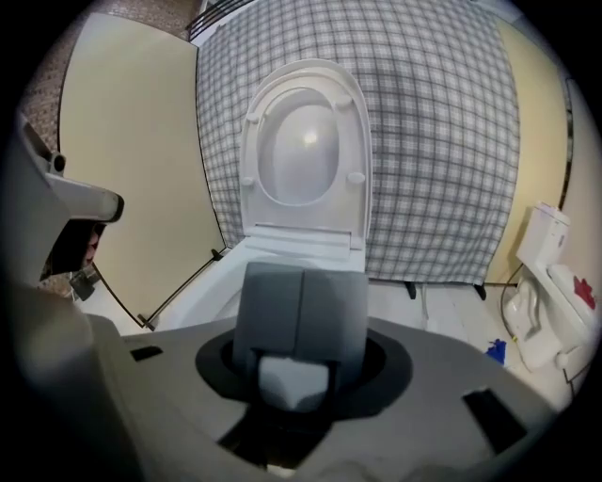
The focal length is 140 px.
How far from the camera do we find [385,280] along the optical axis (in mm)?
798

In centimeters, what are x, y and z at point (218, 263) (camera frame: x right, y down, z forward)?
(-22.9, 6.4, 35.1)

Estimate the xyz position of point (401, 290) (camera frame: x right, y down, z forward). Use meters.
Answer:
(0.577, 0.299, 0.709)

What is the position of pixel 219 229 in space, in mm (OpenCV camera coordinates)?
(-707, -87, 1105)

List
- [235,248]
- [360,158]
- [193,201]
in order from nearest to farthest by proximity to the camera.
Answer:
[360,158], [235,248], [193,201]

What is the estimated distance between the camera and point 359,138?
27.1 cm

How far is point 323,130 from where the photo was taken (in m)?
0.332

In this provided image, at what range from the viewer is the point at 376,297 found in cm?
70.0

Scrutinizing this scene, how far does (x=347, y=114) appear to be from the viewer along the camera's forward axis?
25.6 centimetres

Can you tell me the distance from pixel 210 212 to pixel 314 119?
102.7cm

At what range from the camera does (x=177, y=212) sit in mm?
744

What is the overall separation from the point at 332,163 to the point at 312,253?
24.8cm

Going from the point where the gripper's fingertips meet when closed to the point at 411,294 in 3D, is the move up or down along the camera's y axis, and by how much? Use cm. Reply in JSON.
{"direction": "down", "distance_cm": 25.4}

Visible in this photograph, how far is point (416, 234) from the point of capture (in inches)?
22.43

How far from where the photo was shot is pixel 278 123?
0.358 metres

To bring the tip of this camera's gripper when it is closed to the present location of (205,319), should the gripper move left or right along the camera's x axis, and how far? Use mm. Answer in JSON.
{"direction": "left", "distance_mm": 204}

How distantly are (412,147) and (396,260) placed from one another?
0.534 m

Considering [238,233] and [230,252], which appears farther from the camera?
[238,233]

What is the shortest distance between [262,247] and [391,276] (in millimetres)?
718

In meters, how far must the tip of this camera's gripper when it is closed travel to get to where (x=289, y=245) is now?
0.285

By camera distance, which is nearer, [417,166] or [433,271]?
[417,166]

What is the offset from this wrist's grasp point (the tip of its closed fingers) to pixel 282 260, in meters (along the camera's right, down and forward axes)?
(-0.047, 0.003, 0.273)

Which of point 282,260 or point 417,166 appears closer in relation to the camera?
point 282,260

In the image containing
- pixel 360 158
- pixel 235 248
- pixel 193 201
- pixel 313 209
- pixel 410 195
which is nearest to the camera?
pixel 360 158

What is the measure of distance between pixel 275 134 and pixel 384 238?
2.066ft

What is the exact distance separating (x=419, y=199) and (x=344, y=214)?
0.433m

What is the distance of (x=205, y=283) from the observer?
0.283m
